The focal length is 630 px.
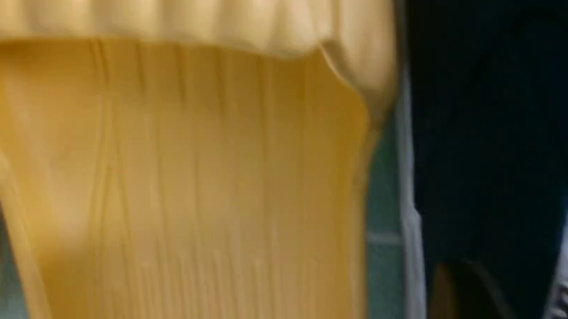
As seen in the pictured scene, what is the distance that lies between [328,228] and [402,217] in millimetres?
28

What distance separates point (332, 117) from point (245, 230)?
0.117ft

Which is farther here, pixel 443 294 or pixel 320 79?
pixel 320 79

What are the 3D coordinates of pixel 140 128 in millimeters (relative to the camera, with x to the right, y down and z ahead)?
(-35, -8, 154)

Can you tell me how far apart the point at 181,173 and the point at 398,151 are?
0.192 feet

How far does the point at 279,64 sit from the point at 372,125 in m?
0.030

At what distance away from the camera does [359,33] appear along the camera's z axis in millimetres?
117

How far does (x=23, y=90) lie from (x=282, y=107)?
6.0 centimetres

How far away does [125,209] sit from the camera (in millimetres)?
156

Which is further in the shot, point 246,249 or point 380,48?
point 246,249

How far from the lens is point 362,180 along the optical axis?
0.150m

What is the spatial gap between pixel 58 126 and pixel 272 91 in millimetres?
51

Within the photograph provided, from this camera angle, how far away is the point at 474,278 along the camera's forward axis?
0.349 feet

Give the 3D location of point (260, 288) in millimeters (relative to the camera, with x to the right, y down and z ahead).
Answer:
(-6, 32, 160)

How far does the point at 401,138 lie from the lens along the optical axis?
169 mm

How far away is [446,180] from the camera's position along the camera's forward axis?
5.56 inches

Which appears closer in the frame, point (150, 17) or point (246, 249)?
point (150, 17)

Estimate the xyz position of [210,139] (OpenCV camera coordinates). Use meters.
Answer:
(-0.018, -0.005, 0.155)

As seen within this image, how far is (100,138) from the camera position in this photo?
0.153m

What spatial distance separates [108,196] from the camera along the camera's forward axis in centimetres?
15.5

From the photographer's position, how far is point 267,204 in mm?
158
